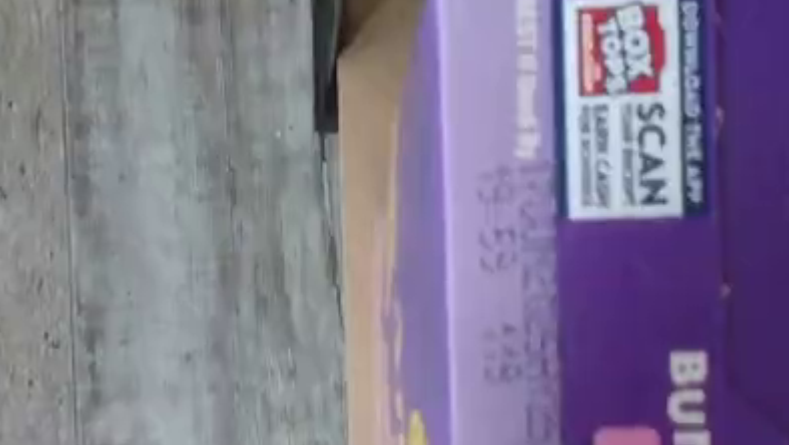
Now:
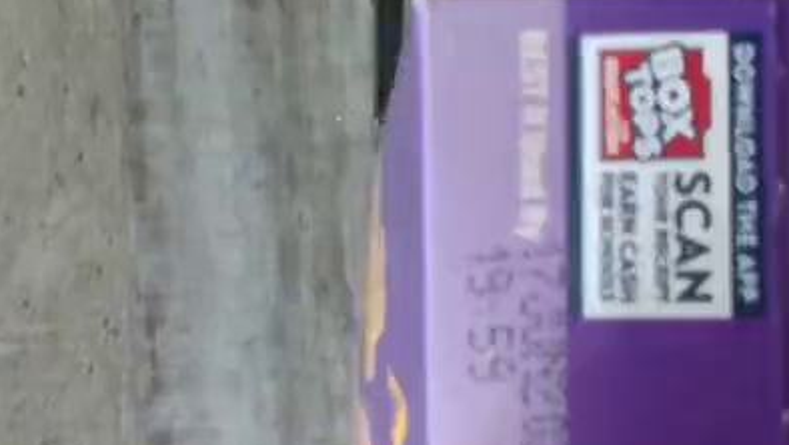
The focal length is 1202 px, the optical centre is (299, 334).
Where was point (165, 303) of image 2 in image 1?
[105, 316]
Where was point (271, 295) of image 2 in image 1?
[212, 308]
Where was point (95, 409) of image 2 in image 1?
[34, 422]
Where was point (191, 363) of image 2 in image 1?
[131, 376]
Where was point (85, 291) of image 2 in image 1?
[26, 304]
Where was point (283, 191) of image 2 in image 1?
[224, 205]
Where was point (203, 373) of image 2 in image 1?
[143, 386]
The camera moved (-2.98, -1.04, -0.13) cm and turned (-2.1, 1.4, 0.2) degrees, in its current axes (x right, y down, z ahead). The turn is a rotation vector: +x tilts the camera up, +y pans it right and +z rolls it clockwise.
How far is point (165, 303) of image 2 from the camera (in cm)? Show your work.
Same point in image 1: (105, 316)
Lens distortion: small
Without the rotation = (105, 316) rotated by (2.1, -1.4, -0.2) degrees = (74, 272)
Parallax in x = 74 − 165 = -91 px
Pixels from centre = 74 − 299 = -225 px
Depth = (focal length × move right − pixels from centre × move ahead) ÷ parallax = (1202 × (-2.98) − (-225) × (-0.13)) ÷ (-91) = (-3581.96 − 29.25) ÷ (-91) = -3611.21 ÷ (-91) = 39.7 cm
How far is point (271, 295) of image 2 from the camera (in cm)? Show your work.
Same point in image 1: (212, 308)
Lens distortion: small
Without the rotation = (212, 308) rotated by (2.1, -1.4, -0.2) degrees = (182, 264)
Parallax in x = 182 − 271 = -89 px
Pixels from centre = 182 − 299 = -117 px
Depth = (focal length × move right − pixels from centre × move ahead) ÷ parallax = (1202 × (-2.98) − (-117) × (-0.13)) ÷ (-89) = (-3581.96 − 15.21) ÷ (-89) = -3597.17 ÷ (-89) = 40.4 cm
